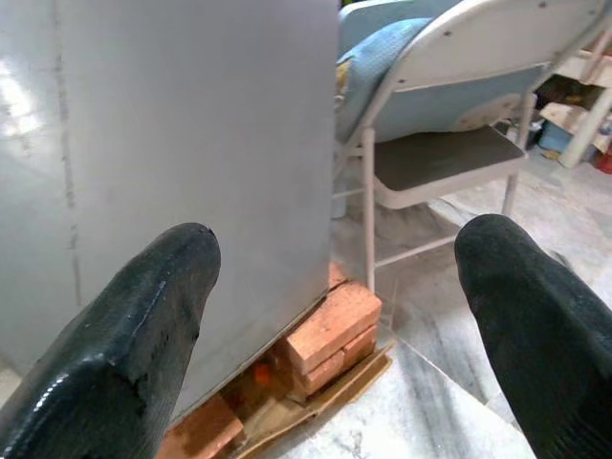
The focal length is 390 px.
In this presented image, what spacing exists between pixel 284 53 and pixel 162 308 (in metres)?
0.385

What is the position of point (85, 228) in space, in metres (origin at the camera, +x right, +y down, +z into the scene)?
(-0.186, 0.001, 0.326)

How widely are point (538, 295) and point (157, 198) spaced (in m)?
0.349

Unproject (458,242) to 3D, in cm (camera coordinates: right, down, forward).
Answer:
(4.0, 0.4, 10.2)

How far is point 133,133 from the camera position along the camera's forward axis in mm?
318

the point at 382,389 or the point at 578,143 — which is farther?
the point at 578,143

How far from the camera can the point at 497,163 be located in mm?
808

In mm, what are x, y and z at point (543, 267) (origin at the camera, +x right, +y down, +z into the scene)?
(45, 8, 74)

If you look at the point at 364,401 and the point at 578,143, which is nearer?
the point at 364,401

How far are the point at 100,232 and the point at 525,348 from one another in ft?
1.136

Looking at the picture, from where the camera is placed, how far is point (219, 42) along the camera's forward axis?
0.337 metres

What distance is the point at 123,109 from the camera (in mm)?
303

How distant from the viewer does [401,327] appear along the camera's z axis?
931 millimetres

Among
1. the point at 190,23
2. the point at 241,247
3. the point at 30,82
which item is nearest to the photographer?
the point at 30,82

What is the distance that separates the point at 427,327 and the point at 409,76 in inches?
23.75

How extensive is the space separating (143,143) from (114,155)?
1.03 inches

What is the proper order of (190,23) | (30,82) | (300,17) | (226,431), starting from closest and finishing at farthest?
1. (30,82)
2. (190,23)
3. (300,17)
4. (226,431)

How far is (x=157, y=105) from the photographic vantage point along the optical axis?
0.322 m

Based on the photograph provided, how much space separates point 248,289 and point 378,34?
1.411ft

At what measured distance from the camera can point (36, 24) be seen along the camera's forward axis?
24.0 centimetres

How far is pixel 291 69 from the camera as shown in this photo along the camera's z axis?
41.7 centimetres

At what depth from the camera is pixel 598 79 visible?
1241 millimetres

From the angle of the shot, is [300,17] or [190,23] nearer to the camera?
[190,23]
